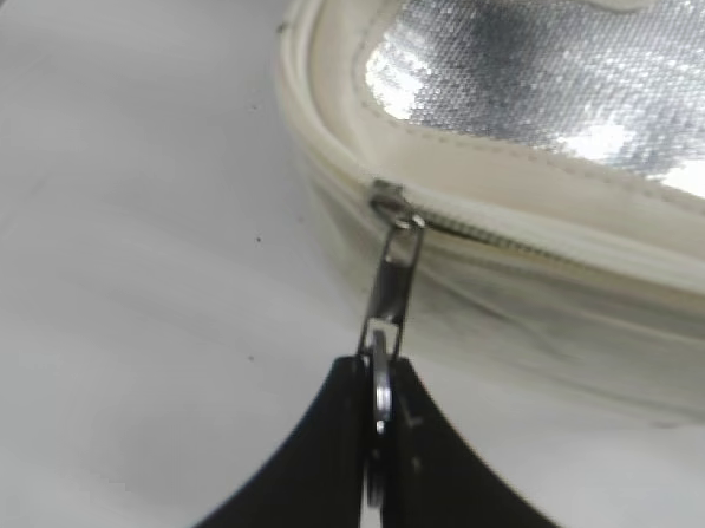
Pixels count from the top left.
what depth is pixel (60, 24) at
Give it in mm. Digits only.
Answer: 331
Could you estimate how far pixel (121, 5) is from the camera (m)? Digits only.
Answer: 0.329
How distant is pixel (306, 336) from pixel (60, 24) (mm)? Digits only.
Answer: 232
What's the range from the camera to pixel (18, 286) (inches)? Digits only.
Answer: 11.6
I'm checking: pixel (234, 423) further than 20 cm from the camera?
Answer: yep
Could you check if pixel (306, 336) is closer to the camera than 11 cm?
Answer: nope
